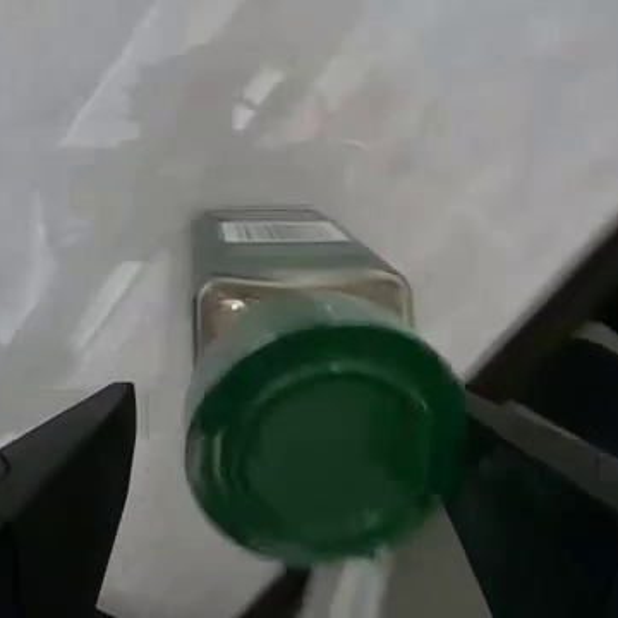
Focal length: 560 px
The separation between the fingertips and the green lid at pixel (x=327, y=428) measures 3.0 centimeters.
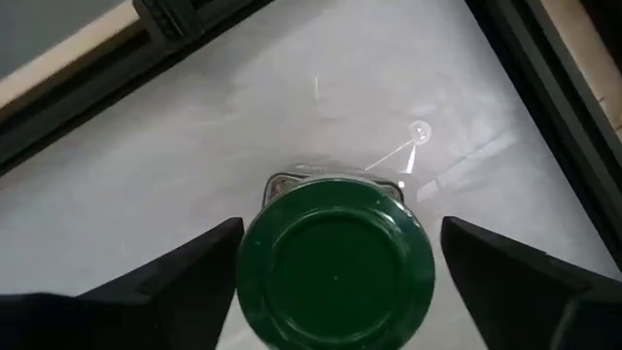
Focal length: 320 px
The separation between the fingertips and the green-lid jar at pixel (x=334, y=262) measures 3.9 centimeters.
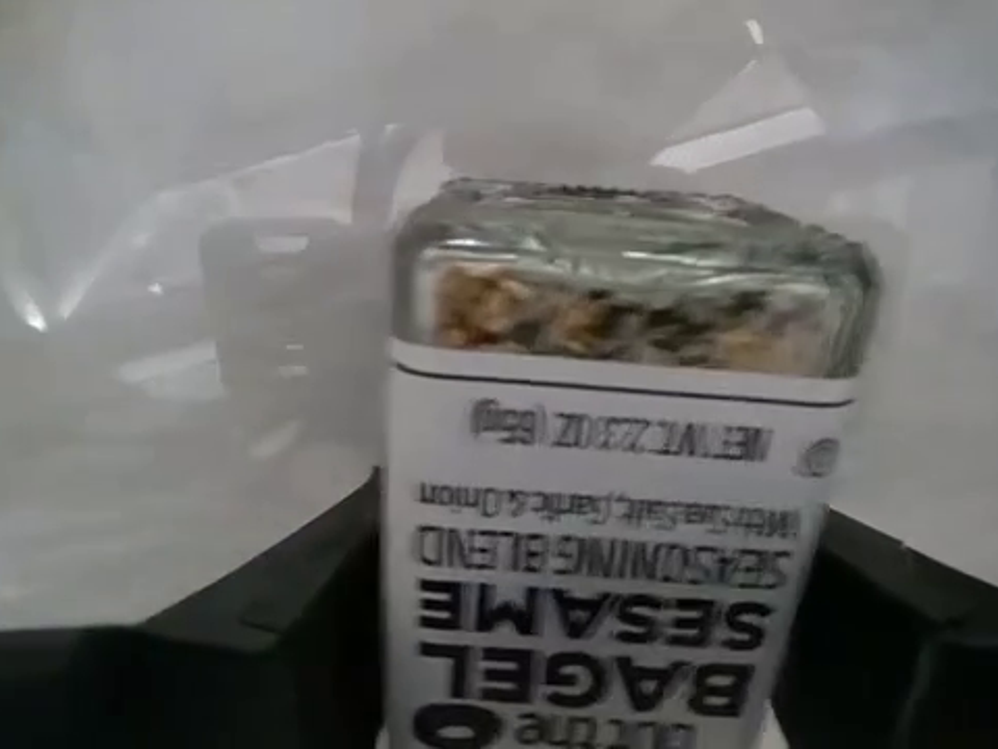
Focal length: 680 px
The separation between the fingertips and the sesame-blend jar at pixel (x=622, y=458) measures 4.4 centimeters.
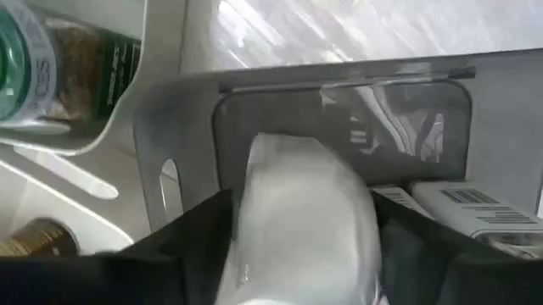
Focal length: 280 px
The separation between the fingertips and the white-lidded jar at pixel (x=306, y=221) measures 3.0 centimeters.
